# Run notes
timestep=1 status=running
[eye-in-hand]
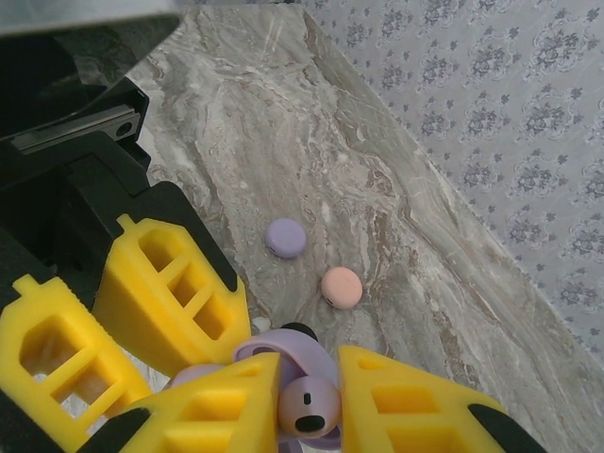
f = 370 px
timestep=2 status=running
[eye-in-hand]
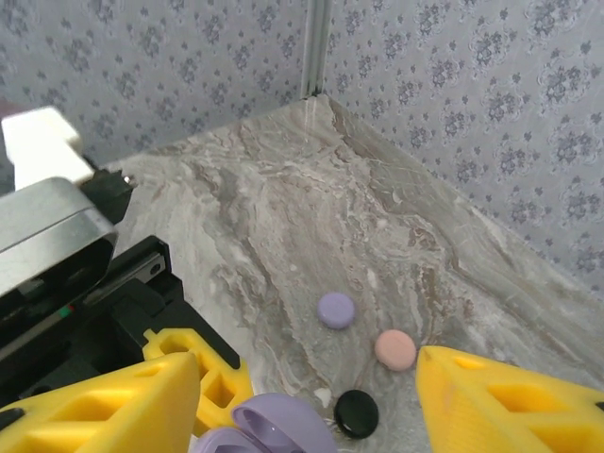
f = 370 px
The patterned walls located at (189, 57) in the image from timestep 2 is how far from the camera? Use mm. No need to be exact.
676
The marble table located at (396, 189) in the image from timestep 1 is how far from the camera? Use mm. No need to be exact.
569
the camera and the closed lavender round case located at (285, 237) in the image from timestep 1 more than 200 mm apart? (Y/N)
Y
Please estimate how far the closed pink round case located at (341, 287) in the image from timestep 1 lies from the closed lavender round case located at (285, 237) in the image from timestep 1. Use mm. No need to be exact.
86
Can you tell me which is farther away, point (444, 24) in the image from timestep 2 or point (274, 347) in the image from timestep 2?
point (444, 24) in the image from timestep 2
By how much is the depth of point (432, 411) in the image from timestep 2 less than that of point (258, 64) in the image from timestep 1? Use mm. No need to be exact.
515
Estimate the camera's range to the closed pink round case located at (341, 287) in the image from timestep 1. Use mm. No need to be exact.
424
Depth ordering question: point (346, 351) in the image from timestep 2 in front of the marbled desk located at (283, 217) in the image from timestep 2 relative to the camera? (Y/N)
Y
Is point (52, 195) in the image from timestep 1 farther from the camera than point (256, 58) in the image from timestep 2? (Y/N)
N
